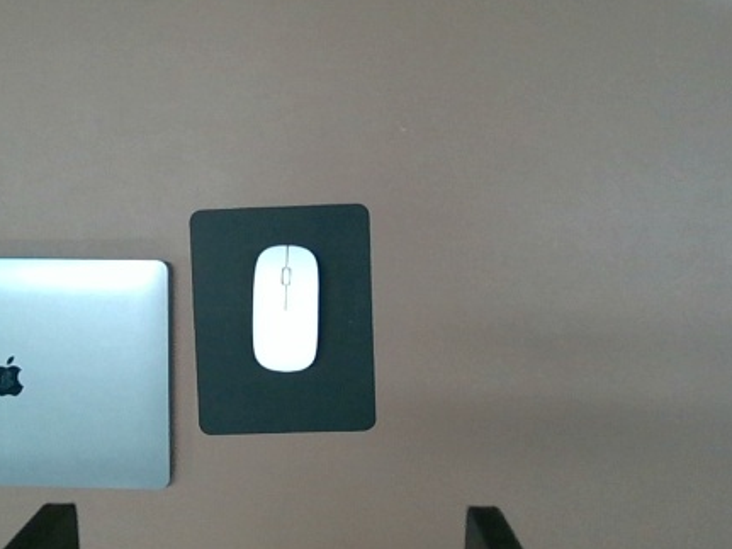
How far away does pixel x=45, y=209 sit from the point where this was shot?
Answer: 23.0 inches
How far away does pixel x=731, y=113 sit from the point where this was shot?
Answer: 24.6 inches
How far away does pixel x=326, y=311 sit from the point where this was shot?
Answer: 23.7 inches
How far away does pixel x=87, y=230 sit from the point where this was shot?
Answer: 23.1 inches
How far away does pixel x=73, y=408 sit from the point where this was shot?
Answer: 22.9 inches
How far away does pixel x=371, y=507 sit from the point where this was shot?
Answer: 24.1 inches
